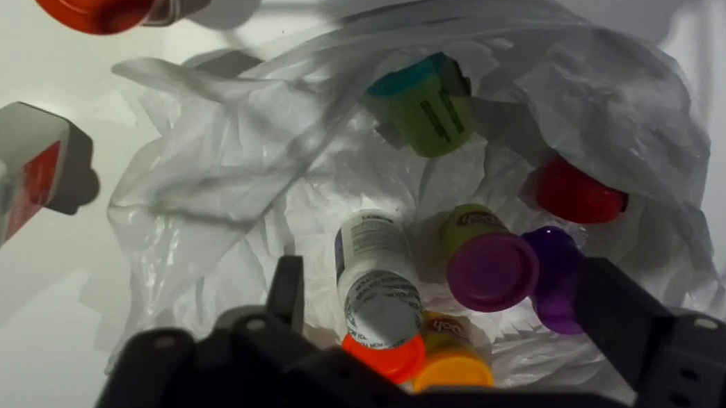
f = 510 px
Could you estimate how far point [393, 207] is from the camera? A rough figure will do. -> 13 inches
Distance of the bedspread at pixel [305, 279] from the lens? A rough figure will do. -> I can't see the bedspread here.
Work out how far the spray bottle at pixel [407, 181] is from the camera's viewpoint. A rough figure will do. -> I don't see any spray bottle in this image.
